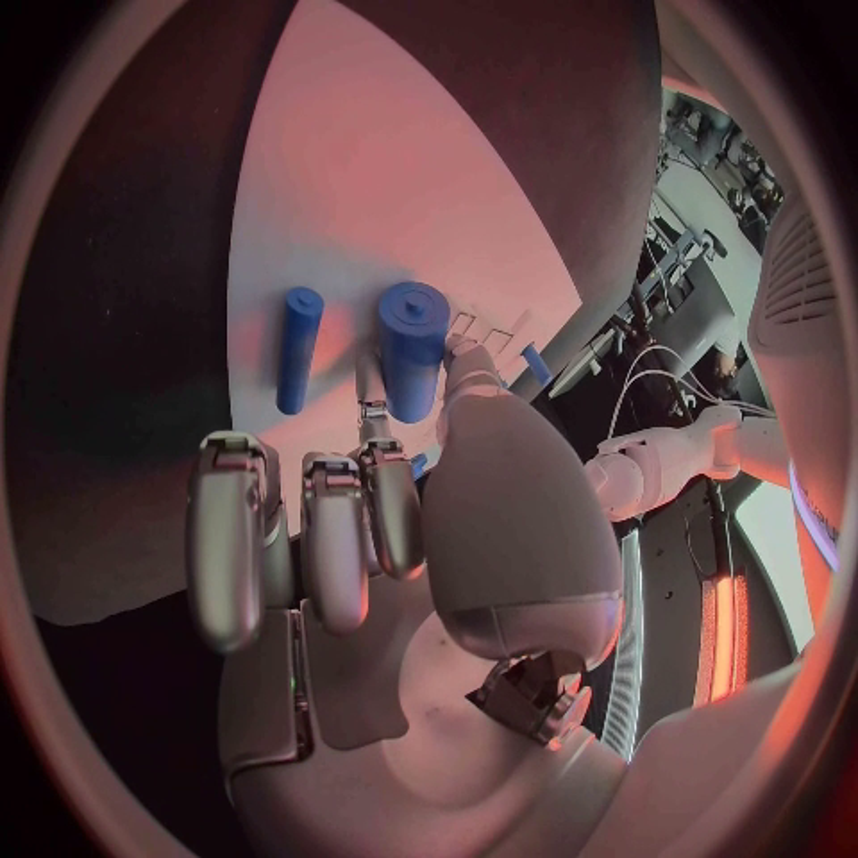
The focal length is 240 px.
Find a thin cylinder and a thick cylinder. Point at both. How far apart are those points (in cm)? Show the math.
Thin cylinder: at (297, 349), depth ~ 8.3 cm
Thick cylinder: at (412, 349), depth ~ 10.7 cm
Difference across the image ~ 4.3 cm
Depth difference = 10.7 - 8.3 = 2.4 cm
Distance = sqrt(difference across the image**2 + depth difference**2) = sqrt(4.3**2 + 2.4**2) = 4.9 cm
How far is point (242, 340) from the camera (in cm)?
7.9
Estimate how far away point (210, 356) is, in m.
0.076
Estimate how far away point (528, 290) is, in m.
0.180
